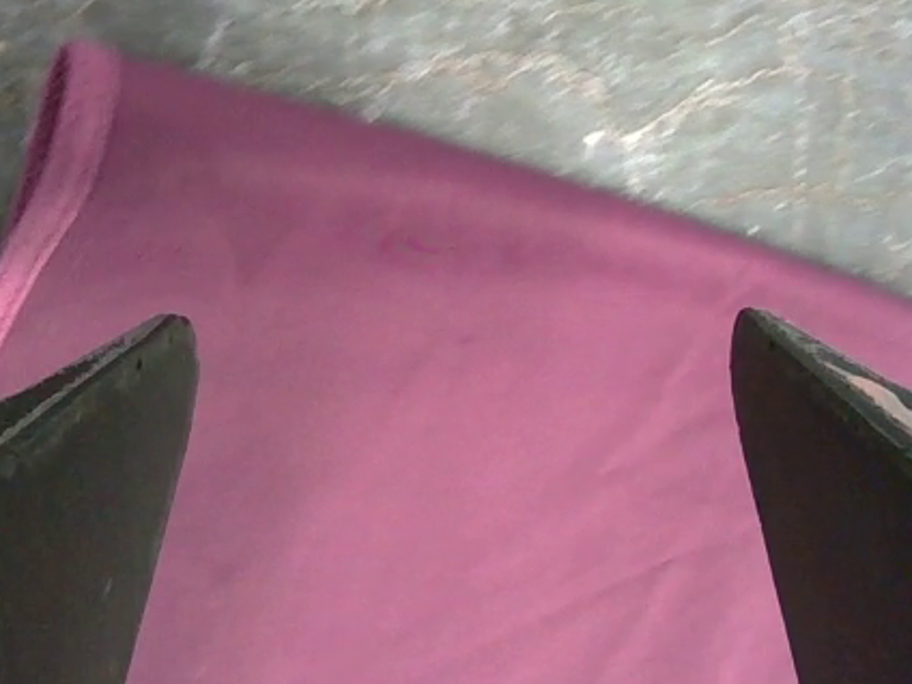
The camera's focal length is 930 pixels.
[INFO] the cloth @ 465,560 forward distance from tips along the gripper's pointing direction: 0.3 inches
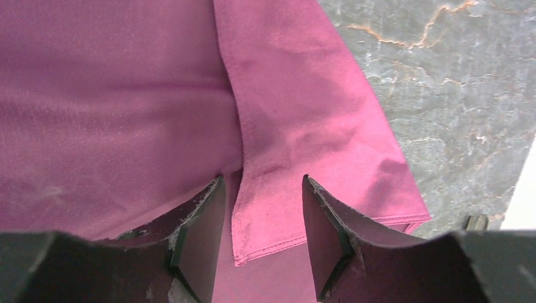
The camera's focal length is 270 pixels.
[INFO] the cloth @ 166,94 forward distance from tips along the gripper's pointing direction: 1.4 inches
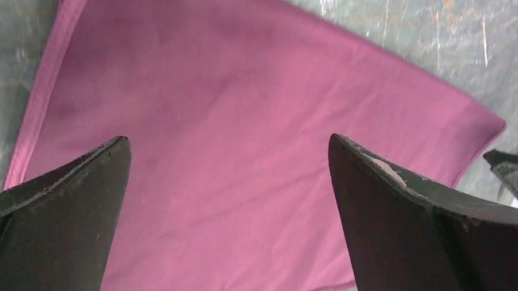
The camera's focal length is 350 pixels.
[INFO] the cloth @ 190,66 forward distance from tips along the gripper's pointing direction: 2.1 inches
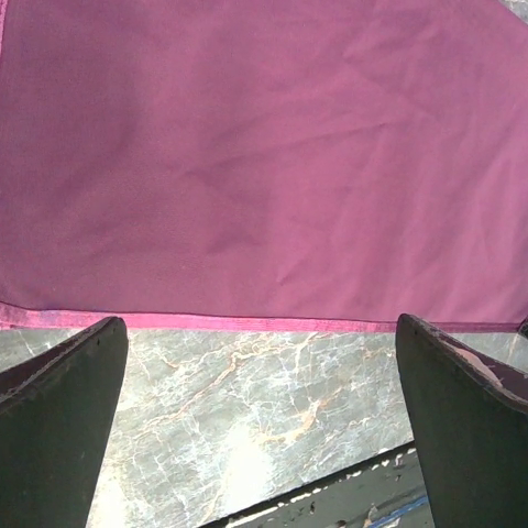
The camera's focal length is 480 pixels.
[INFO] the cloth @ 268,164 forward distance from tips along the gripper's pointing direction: 4.9 inches
